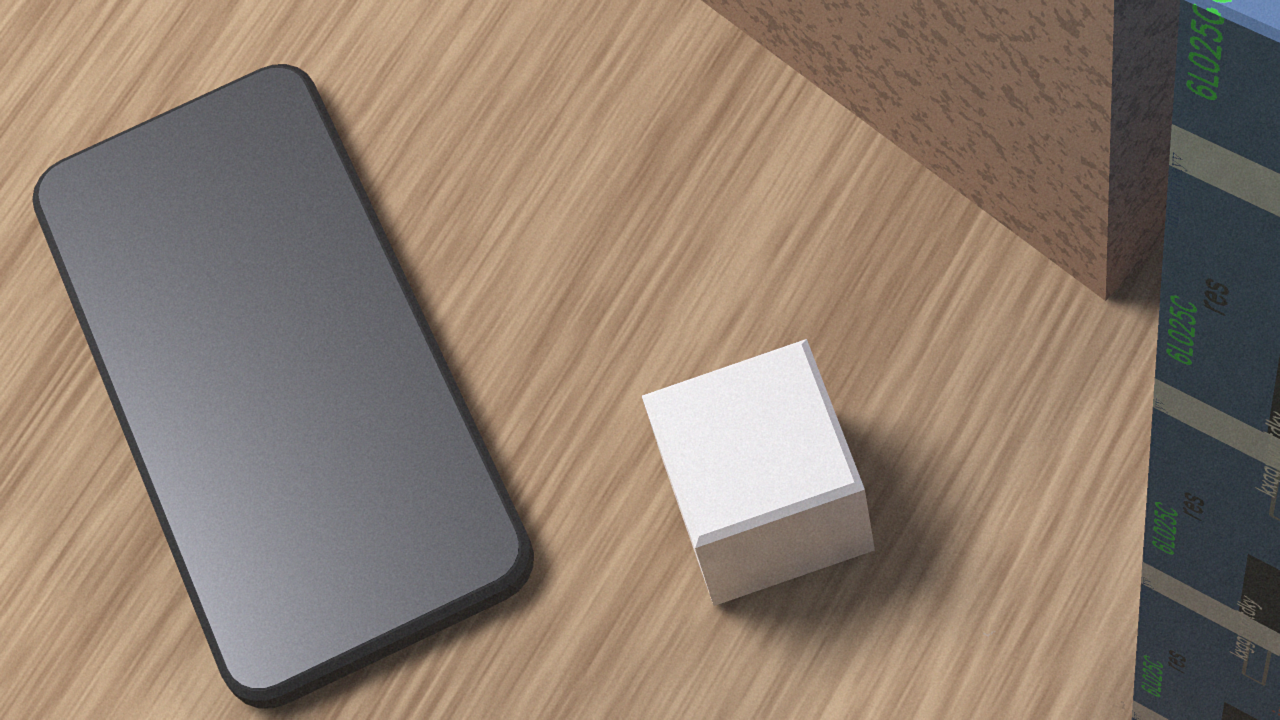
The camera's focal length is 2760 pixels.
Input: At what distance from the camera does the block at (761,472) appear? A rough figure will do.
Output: 531 mm
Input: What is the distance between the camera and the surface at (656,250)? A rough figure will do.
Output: 595 mm
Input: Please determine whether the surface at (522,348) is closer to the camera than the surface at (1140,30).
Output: No
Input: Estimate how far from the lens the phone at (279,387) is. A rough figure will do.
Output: 584 mm
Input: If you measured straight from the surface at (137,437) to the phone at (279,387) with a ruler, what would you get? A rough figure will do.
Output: 32 mm
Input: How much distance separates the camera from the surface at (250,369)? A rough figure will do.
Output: 586 mm
